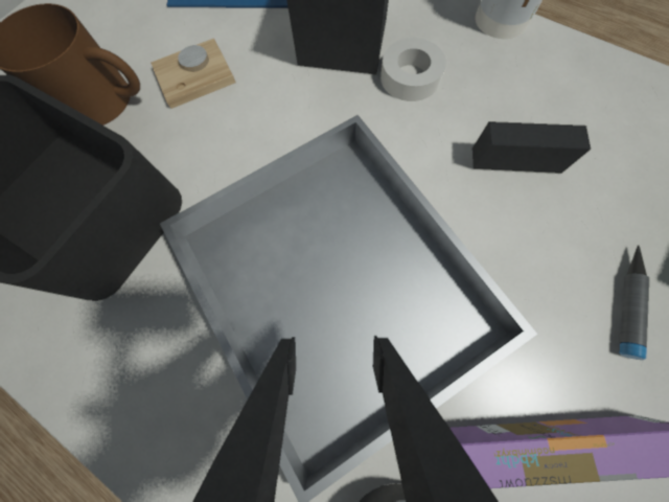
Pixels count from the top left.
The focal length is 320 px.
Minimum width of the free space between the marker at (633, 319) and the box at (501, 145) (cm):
8.0 cm
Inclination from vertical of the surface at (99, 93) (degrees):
2°
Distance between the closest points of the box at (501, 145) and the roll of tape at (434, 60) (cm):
6.9 cm
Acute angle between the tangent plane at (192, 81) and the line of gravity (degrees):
90°
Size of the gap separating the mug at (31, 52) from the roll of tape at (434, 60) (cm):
22.7 cm
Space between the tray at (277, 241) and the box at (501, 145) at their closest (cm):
6.8 cm
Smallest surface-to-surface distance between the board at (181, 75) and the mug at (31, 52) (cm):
1.9 cm
